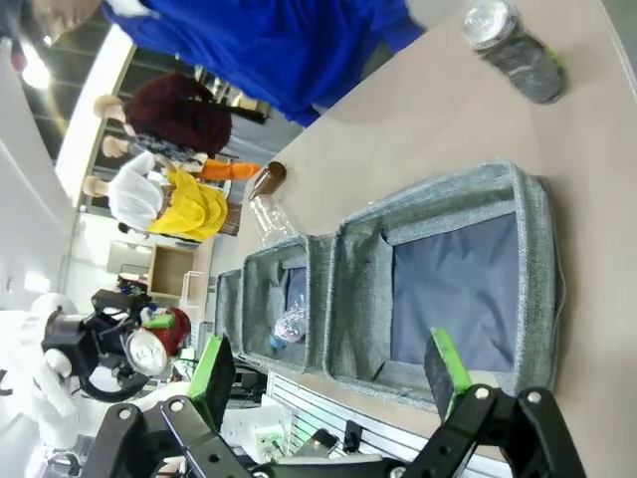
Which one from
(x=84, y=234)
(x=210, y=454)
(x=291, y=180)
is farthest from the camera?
(x=84, y=234)

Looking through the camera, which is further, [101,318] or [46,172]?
[46,172]

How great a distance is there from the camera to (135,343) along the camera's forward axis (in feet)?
1.190

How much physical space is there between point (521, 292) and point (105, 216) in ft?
20.537

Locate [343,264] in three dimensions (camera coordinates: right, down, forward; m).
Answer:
(0.033, 0.026, 0.500)

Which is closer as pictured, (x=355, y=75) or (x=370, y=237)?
(x=370, y=237)

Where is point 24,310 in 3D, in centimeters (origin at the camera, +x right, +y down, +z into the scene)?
(-322.7, 70.4, 296.4)

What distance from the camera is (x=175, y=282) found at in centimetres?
274.1

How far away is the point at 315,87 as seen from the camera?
711 millimetres

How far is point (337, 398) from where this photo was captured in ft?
1.867

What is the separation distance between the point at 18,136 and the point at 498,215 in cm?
360.7

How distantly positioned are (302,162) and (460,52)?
49.0cm

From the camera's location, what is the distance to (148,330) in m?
0.380

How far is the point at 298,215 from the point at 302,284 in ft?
0.568

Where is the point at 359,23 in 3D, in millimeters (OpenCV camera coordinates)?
(77, -426, 600)

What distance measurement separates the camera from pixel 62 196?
4111 millimetres

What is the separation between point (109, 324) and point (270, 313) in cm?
43.1

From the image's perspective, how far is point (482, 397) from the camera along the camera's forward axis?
0.091 meters

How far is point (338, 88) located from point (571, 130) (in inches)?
20.97

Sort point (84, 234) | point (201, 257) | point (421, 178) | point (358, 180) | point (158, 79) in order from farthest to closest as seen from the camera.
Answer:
point (84, 234)
point (201, 257)
point (158, 79)
point (358, 180)
point (421, 178)

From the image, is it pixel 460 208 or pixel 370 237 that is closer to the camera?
pixel 460 208

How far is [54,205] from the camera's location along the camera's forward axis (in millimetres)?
3799

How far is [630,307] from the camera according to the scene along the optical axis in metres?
0.216
